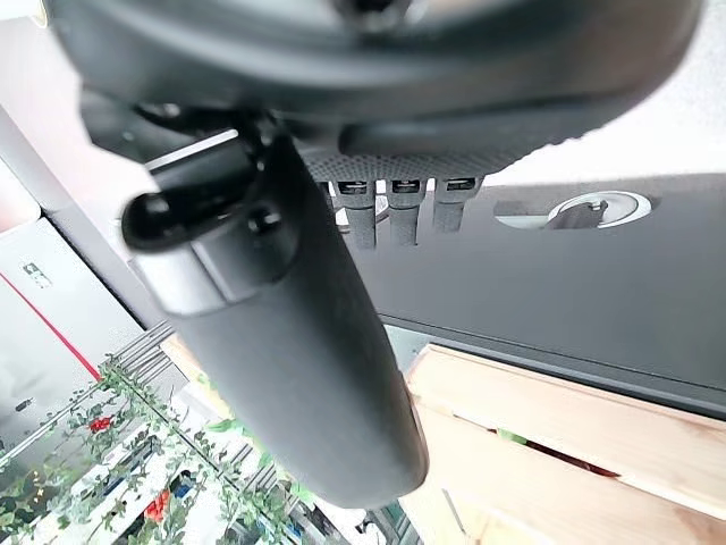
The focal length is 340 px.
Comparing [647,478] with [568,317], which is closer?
[647,478]

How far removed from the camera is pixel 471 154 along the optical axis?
0.232 ft

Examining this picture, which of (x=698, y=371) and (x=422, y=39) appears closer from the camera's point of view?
(x=422, y=39)

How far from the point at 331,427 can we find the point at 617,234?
0.505m

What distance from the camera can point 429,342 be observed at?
1.435ft

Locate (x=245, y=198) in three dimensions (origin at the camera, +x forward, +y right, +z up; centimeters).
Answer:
(5.5, -1.8, 1.3)

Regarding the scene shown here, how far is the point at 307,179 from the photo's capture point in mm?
63

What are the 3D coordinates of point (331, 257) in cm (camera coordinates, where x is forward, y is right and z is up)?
(6.7, -0.6, 0.5)

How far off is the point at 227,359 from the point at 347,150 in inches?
1.88

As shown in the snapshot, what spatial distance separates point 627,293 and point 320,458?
0.412 m

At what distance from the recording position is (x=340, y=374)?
0.235 feet

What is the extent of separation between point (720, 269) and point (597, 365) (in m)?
0.172

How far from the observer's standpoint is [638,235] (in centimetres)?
42.5

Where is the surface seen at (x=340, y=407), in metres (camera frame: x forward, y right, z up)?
(0.073, -0.004, -0.027)

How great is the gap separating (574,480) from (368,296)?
0.290 metres

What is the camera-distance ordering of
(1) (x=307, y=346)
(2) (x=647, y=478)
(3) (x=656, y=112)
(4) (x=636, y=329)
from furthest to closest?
(3) (x=656, y=112) → (4) (x=636, y=329) → (2) (x=647, y=478) → (1) (x=307, y=346)

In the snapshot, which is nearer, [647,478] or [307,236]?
[307,236]

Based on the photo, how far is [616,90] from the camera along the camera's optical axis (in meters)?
0.054

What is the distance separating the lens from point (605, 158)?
536 millimetres

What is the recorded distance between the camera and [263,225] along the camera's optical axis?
5.5cm

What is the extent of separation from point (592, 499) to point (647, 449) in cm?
5.9

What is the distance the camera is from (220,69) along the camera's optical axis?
0.151ft

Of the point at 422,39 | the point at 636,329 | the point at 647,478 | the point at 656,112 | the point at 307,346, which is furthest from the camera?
the point at 656,112
